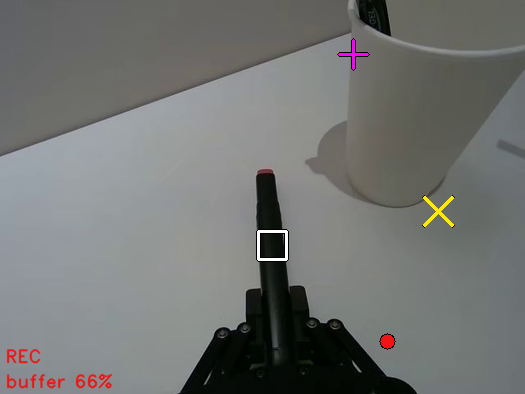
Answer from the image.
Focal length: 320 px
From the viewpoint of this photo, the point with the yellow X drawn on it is 21.0 cm away.
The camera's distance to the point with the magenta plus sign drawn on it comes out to 15.7 cm.
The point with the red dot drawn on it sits 16.5 cm from the camera.
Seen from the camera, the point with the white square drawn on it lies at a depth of 18.4 cm.
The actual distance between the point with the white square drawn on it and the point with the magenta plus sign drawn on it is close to 10.9 cm.
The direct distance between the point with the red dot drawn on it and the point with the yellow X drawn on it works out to 9.3 cm.
